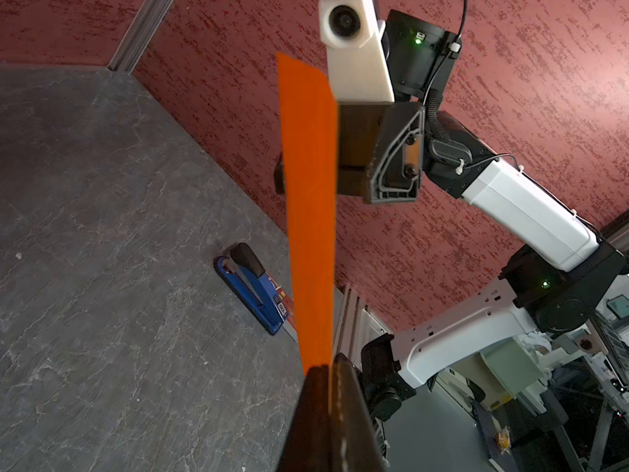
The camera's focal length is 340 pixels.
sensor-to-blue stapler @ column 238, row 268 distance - 59.2 cm
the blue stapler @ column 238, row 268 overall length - 14.7 cm
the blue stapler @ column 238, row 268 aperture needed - 6.2 cm
